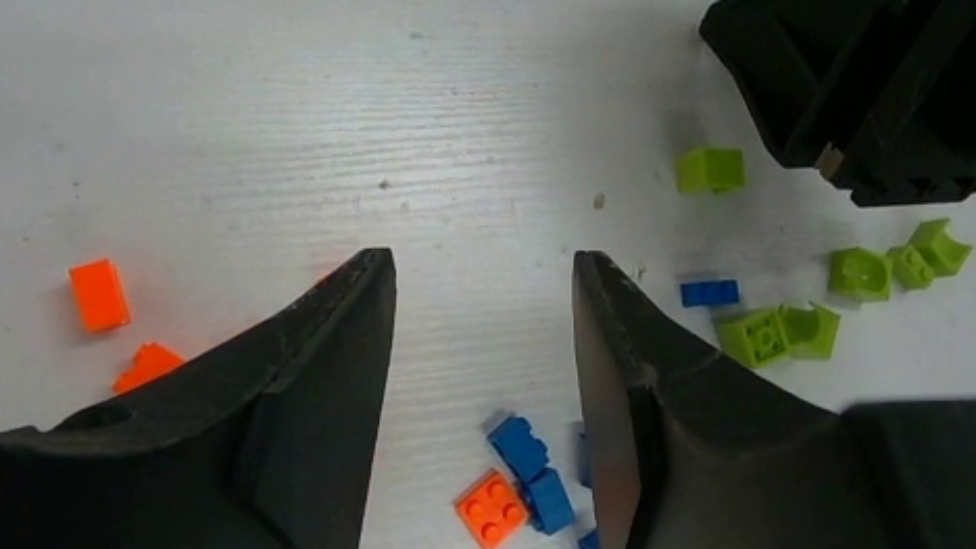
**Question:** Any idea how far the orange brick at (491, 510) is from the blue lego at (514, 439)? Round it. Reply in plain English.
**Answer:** About 0.02 meters, straight-line.

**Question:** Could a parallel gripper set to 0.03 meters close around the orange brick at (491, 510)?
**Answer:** yes

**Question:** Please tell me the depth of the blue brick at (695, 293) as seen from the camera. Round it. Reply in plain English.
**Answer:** The depth is 0.27 meters.

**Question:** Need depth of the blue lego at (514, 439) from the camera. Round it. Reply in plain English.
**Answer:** 0.23 meters from the camera.

